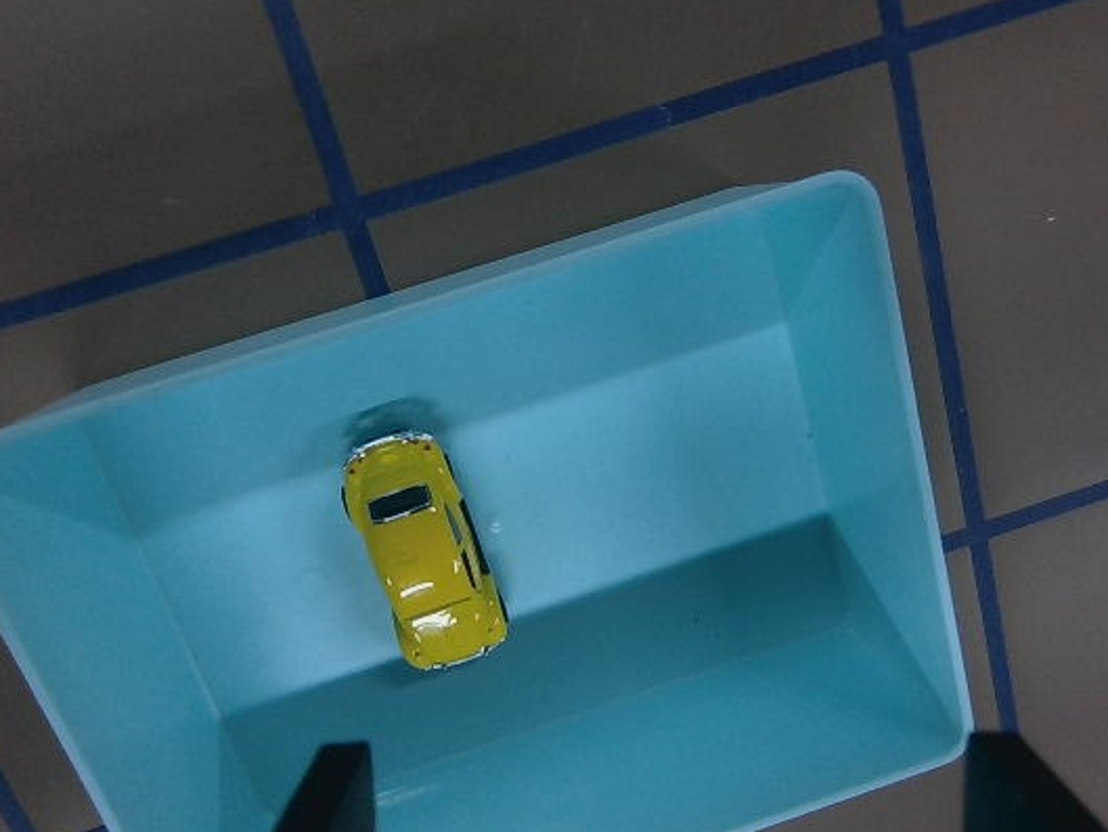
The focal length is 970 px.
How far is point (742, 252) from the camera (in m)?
0.42
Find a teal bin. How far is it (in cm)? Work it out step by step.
Position in the image: (901, 430)
Opposite edges: (53, 726), (924, 460)
Apparent size = √((924 − 53)² + (726 − 460)²) = 911 px
True size ≈ 31.6 cm
Depth = focal length × true size ÷ apparent size = 970 × 31.6 ÷ 911 = 33.6 cm
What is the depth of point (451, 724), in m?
0.46
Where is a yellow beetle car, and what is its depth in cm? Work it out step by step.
Position in the image: (422, 556)
Opposite edges: (378, 438), (466, 660)
Apparent size = √((466 − 378)² + (660 − 438)²) = 239 px
True size ≈ 10.7 cm
Depth = focal length × true size ÷ apparent size = 970 × 10.7 ÷ 239 = 43.4 cm
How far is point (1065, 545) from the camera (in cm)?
49.1
